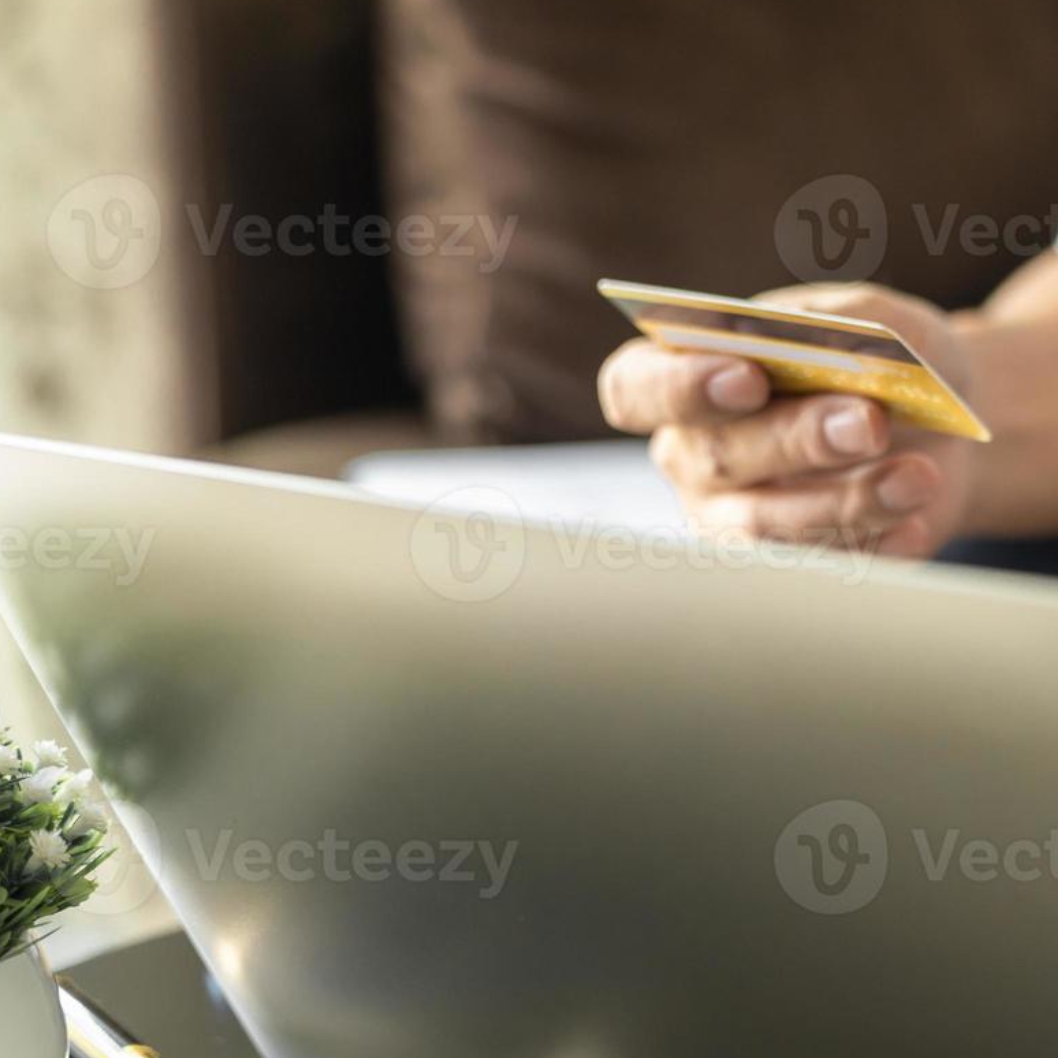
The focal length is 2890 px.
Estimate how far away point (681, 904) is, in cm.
46.5
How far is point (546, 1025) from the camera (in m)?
0.50
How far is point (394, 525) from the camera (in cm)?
45.3
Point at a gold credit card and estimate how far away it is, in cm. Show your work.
Location: (804, 353)
Opposite edges: (599, 285), (984, 424)
Span in the image = sqrt((984 - 599)^2 + (424 - 285)^2) = 409 px
True span: about 9.0 cm
Depth = focal length * true span / span in the image = 2890 * 9.0 / 409 = 63.6 cm
